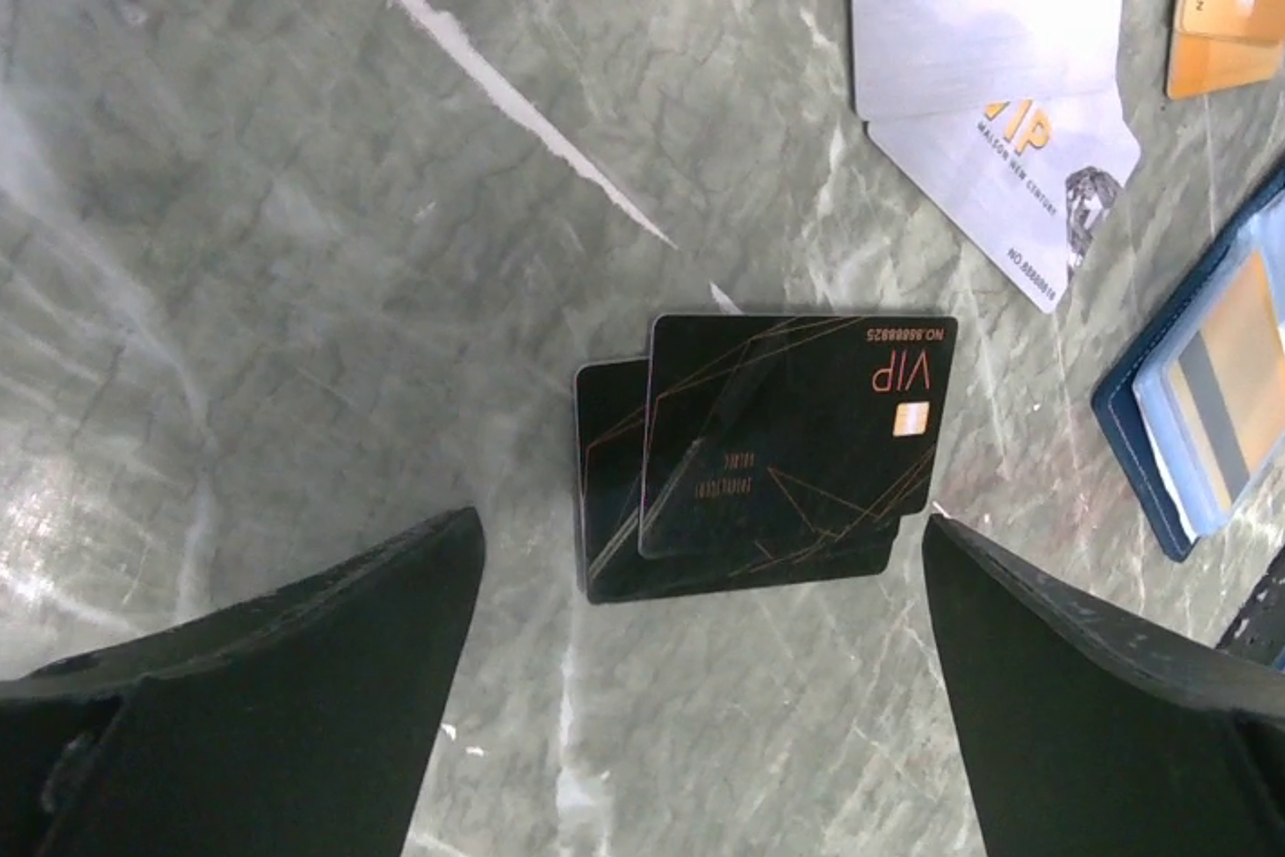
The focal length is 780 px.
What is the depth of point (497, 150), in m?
0.135
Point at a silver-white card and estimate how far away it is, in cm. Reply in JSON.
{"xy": [1023, 163], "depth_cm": 19.7}
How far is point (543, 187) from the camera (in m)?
0.141
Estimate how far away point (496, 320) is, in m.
0.144
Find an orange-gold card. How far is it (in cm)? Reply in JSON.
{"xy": [1215, 64], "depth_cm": 22.2}
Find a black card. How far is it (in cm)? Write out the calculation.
Pixel: (794, 398)
Edges: (796, 544), (797, 316)
Apparent size = √((797 - 796)² + (544 - 316)²) = 228 px
Physical size ≈ 5.7 cm
Distance from the camera = focal length · physical size / apparent size = 780 · 5.7 / 228 = 19.5 cm
